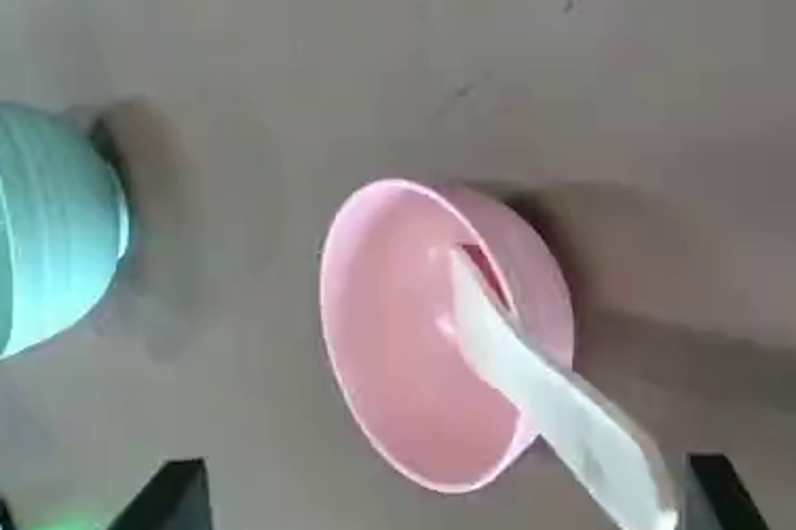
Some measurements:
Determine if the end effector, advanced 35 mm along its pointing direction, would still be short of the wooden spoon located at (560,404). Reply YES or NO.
YES
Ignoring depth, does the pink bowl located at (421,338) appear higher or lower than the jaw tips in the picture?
higher
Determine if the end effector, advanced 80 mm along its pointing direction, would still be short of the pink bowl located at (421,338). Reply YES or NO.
YES
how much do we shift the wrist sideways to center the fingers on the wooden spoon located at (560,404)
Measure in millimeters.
right: 25 mm
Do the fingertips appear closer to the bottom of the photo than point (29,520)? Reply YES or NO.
NO
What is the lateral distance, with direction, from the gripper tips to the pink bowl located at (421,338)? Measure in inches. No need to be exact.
left: 1 in
